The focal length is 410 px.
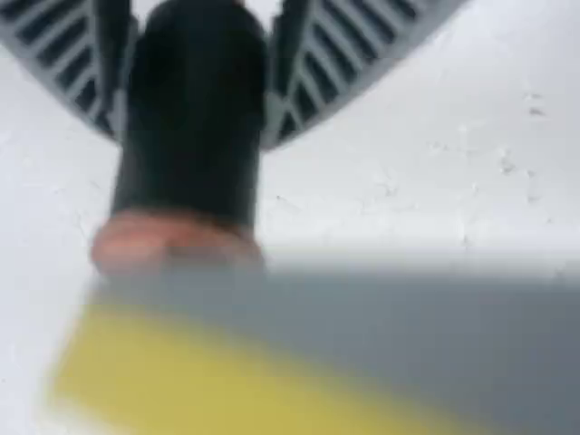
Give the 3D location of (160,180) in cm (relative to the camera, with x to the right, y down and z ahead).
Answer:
(-3.0, -0.7, 10.0)

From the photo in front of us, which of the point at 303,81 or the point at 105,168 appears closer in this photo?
the point at 303,81

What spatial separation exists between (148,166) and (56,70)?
0.034 metres

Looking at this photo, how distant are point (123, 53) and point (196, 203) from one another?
0.049m

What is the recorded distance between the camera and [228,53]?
4.51 inches

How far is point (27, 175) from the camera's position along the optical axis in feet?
0.987

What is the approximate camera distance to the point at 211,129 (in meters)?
0.106

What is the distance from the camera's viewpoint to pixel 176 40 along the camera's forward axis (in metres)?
0.113

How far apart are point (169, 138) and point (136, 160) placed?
0.033 ft

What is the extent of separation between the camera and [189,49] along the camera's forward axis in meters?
0.111

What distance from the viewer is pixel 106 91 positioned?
0.112 m

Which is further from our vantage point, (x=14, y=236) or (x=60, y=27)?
(x=14, y=236)

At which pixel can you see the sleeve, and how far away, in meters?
(189,182), 0.101 meters

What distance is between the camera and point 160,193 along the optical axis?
9.9 cm

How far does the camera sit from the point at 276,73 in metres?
0.114

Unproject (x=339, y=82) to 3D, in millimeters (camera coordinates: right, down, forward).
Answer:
(14, -32, 103)
